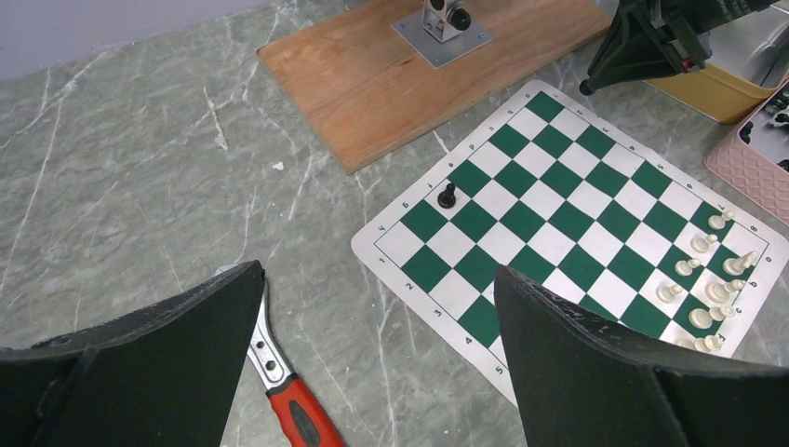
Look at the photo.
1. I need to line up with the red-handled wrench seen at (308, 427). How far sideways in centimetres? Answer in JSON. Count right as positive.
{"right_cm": -6.3}
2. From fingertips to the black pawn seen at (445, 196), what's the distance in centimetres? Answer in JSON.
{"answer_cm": 27.9}
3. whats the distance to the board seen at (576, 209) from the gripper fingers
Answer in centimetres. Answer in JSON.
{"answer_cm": 35.0}
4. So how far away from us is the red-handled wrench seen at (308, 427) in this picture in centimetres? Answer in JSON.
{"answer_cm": 32.6}
